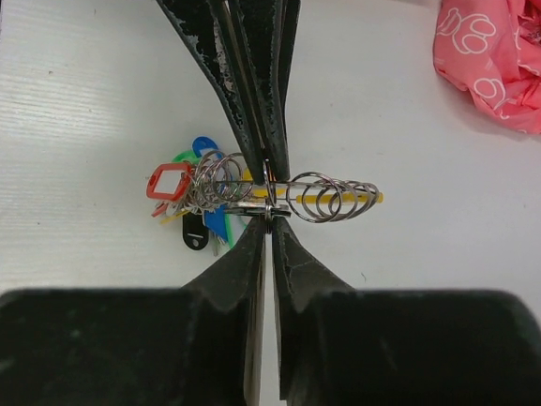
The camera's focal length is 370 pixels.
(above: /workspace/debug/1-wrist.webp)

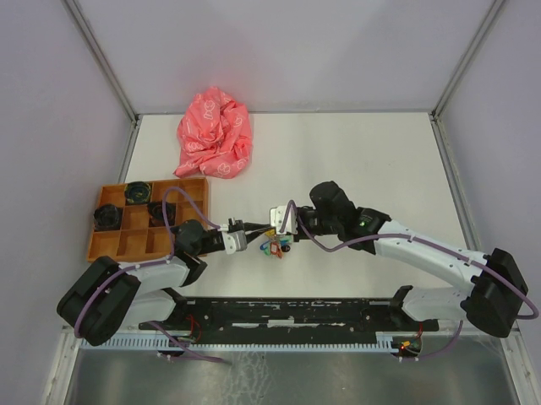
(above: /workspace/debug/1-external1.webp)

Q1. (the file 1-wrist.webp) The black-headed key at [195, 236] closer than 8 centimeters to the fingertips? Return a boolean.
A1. False

